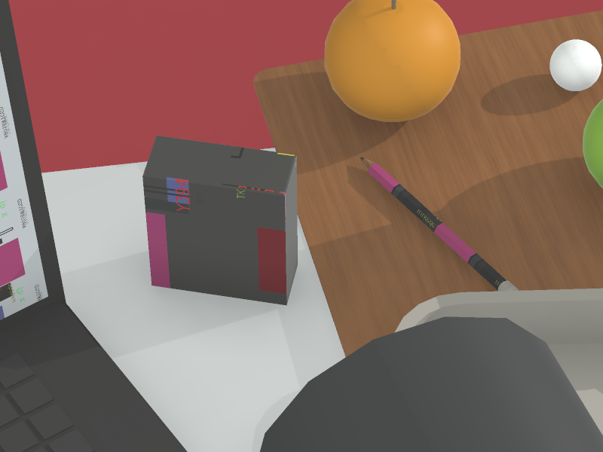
Camera-to-pencil at column 438, row 227 range, in metres? Answer in JSON.
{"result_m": 1.18}
What's the range from the camera to the box at column 221, row 219, in metres? Answer in JSON.
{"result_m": 1.12}
Depth estimate for the ball at column 575, row 65, please. Use metres. Answer in JSON.
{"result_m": 1.24}
Measure the straight-line distance from the box at column 221, row 219 to the pencil at column 438, row 227. Use metres. Answer in JSON.
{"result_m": 0.13}
Depth check: is the surface at column 500, row 58 in front of the surface at column 55, row 391 from the camera's point of view? Answer in JSON.
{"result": false}
From where this photo was taken, how far away is the surface at column 450, row 80, in metres? Answer in JSON.
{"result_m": 1.22}
In this picture, how far from the camera is the surface at column 242, row 323, in metres? Answer in JSON.
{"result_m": 1.15}
Estimate depth: the surface at column 475, row 292. Use metres. Answer in JSON.
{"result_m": 1.11}
